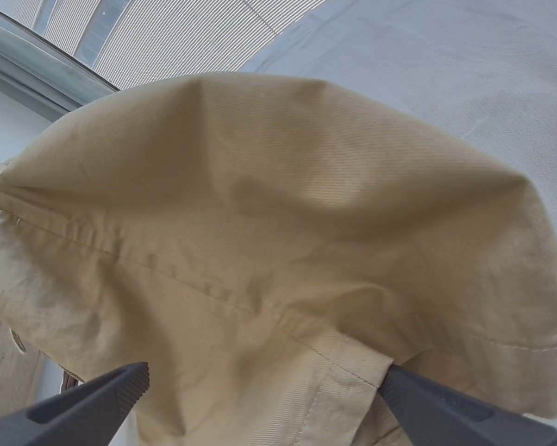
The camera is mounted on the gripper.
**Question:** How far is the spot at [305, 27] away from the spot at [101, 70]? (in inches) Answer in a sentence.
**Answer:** The estimated distance from the spot at [101, 70] to the spot at [305, 27] is 42.1 inches.

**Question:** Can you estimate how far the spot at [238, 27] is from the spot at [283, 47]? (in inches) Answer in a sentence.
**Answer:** Between the spot at [283, 47] and the spot at [238, 27], the distance is 19.9 inches.

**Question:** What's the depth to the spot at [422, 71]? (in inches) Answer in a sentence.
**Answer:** The distance between the camera and the spot at [422, 71] comes out to 7.2 inches.

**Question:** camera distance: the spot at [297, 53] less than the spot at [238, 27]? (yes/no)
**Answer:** yes

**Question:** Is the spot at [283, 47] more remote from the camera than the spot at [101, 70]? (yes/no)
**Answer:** no

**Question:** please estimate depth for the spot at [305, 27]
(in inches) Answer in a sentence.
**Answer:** The z-distance from the camera to the spot at [305, 27] is 22.4 inches.

